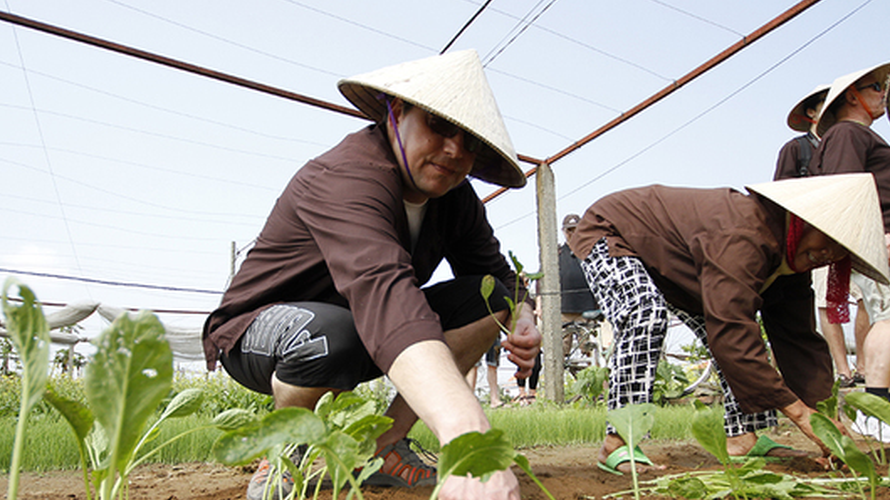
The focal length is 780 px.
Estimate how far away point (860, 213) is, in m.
2.099
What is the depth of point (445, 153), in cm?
173.1
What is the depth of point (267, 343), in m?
1.771
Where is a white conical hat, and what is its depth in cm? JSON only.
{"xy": [445, 101], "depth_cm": 163.4}
